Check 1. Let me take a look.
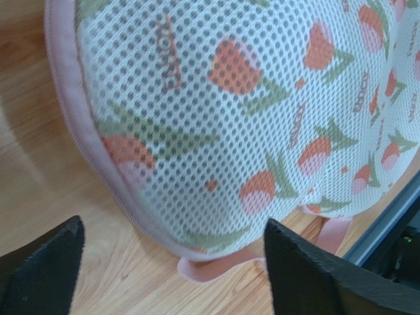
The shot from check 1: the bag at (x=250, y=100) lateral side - Right
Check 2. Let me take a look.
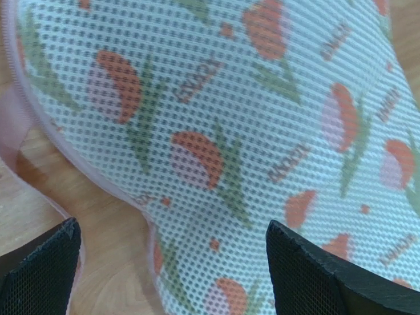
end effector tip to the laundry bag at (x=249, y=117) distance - 67 millimetres
